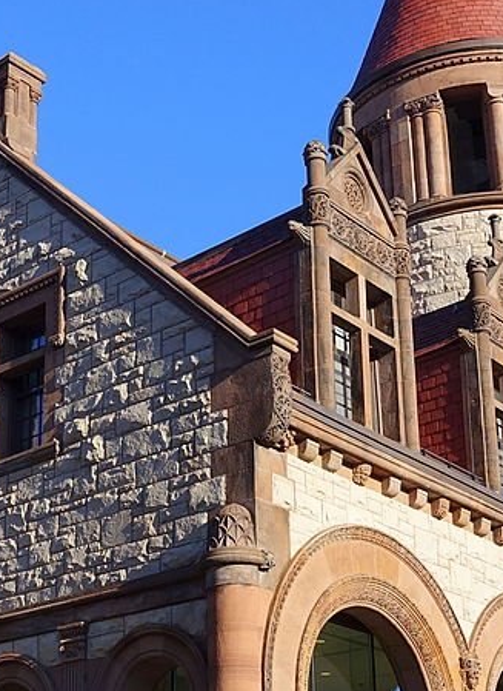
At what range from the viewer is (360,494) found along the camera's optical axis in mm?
15613

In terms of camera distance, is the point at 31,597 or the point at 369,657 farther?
the point at 369,657

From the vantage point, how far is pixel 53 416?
1700 centimetres

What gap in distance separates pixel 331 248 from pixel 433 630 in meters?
4.76

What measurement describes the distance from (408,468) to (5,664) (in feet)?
17.3

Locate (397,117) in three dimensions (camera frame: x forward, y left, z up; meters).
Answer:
(27.92, -2.81, 4.39)

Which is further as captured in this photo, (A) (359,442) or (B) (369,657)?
(B) (369,657)

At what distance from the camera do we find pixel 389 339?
17.8m

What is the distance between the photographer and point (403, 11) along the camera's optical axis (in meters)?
29.6

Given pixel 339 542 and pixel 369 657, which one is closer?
pixel 339 542

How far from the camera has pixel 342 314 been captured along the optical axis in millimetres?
17176

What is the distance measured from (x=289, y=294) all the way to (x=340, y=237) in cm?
98

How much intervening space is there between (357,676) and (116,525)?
17.9ft

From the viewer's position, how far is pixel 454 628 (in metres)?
16.5

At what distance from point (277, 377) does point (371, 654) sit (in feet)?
20.2

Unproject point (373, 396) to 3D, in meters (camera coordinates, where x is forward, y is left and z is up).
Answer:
(17.38, -1.50, -0.64)

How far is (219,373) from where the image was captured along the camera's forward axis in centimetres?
1494

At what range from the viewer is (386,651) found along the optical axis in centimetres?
1609

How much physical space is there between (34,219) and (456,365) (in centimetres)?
667

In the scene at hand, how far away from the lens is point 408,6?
97.1ft

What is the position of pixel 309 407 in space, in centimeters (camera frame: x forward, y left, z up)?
(1478, -61, -66)
